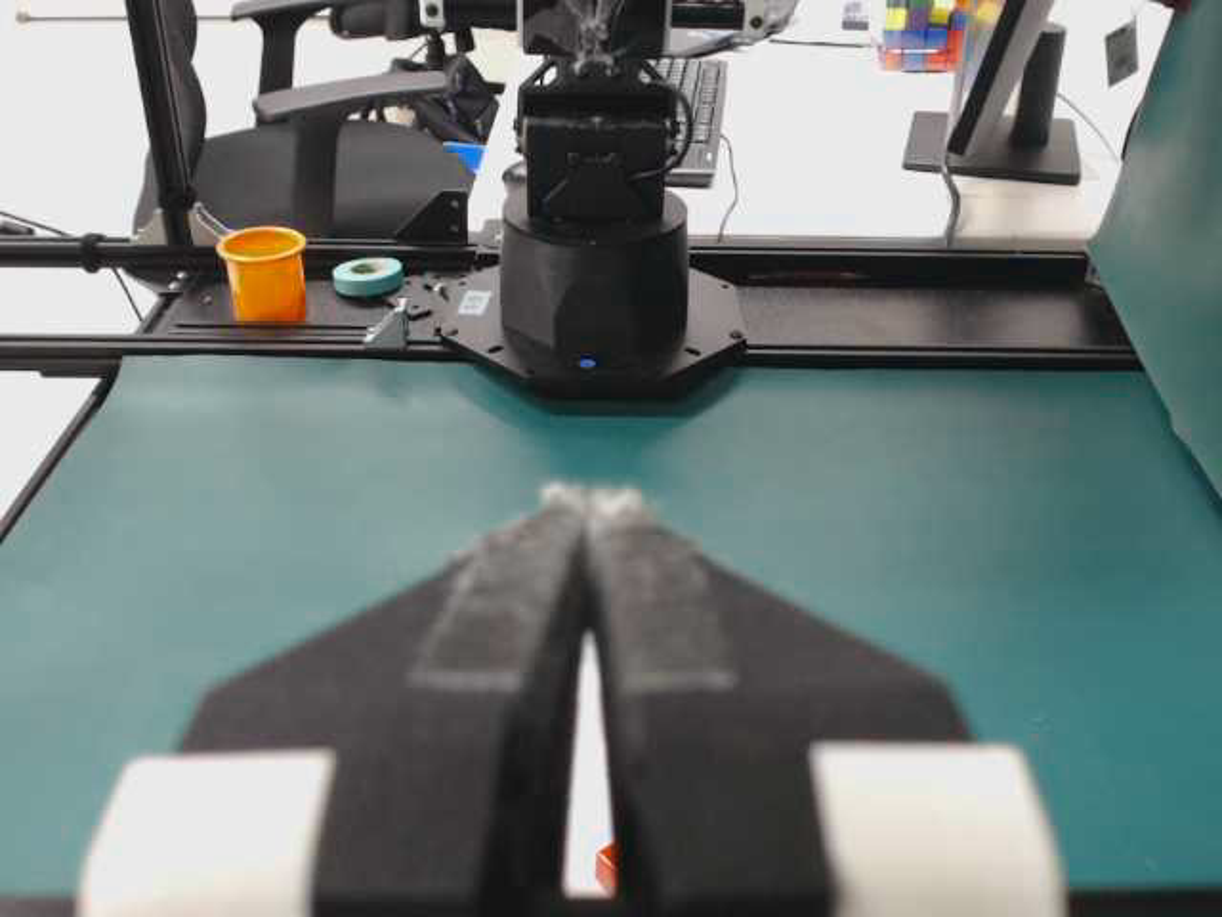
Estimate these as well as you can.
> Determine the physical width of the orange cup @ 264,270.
51 mm
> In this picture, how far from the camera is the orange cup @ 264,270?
846 mm
